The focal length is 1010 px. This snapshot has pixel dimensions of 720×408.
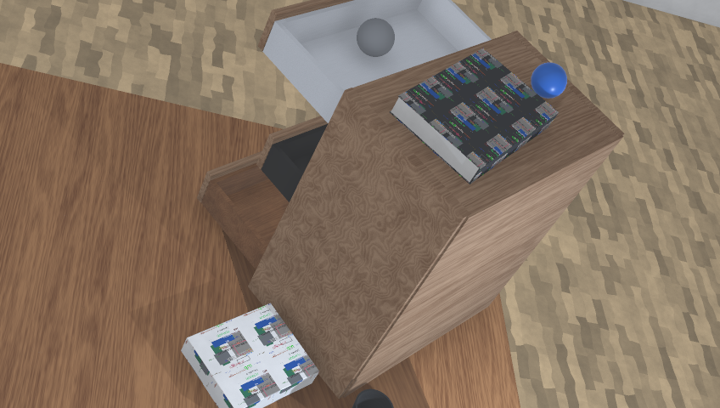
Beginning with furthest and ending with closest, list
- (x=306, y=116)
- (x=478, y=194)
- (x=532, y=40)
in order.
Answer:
(x=532, y=40) > (x=306, y=116) > (x=478, y=194)

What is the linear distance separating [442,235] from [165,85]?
211.7 centimetres

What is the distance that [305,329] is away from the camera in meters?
1.69

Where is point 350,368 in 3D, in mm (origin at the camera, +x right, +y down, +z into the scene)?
(-16, 268, 1642)

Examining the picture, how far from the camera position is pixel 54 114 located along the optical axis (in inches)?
73.56

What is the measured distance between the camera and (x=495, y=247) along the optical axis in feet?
5.28

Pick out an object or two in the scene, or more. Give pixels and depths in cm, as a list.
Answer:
- box (250, 359): 162.7 cm

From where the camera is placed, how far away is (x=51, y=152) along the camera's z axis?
5.928 ft

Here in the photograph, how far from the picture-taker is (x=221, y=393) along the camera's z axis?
1.58 meters

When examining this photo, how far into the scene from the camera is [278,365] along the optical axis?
5.383 feet

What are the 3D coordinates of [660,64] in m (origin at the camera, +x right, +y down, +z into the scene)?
(1.376, -0.640, 4.622)

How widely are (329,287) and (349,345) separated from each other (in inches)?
3.94

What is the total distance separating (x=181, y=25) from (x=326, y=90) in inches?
85.71

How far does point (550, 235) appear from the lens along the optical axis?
3.56 meters

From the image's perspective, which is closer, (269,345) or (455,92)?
(455,92)

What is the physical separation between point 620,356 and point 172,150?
6.307 ft

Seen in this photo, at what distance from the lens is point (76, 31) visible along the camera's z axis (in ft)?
10.94

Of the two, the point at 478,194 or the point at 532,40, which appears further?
the point at 532,40
